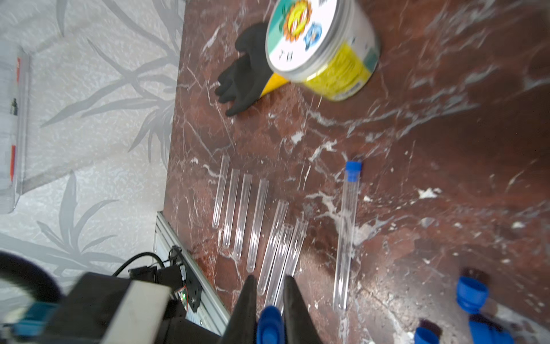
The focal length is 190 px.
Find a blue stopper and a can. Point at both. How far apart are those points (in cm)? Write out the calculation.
Blue stopper: at (472, 291), depth ≈ 13.8 cm
Can: at (321, 41), depth ≈ 15.0 cm
Gap across the image ≈ 20.4 cm
Depth gap = 15.0 − 13.8 = 1.2 cm
Straight-line distance = √(gap across the image² + depth gap²) = √(20.4² + 1.2²) = 20.4 cm
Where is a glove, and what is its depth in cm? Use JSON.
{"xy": [249, 79], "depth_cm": 32.8}
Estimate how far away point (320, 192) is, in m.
0.244
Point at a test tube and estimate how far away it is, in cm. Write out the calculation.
Location: (346, 224)
Opposite edges: (337, 310), (353, 161)
Size in the image = √((353 − 337)² + (310 − 161)²) = 150 px
Physical size ≈ 16.0 cm
Depth = focal length × physical size ÷ size in the image = 190 × 16.0 ÷ 150 = 20.3 cm
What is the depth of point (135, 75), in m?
0.611
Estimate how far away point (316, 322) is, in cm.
24.3
